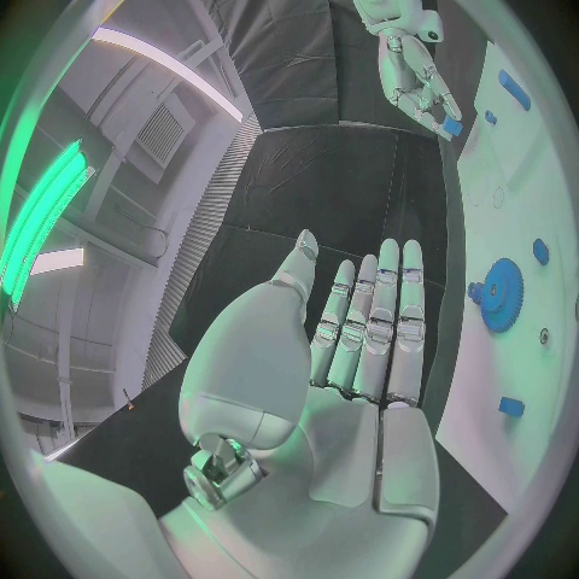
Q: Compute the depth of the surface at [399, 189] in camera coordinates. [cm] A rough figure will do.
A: Somewhere near 64 cm.
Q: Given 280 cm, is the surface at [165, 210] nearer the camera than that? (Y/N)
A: Y
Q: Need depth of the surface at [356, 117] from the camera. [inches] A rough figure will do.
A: About 32 in.
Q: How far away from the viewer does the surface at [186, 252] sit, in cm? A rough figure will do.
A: Estimated at 119 cm.
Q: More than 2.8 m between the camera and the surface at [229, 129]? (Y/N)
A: N
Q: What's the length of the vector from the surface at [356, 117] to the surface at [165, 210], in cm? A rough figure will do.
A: Estimated: 185 cm.
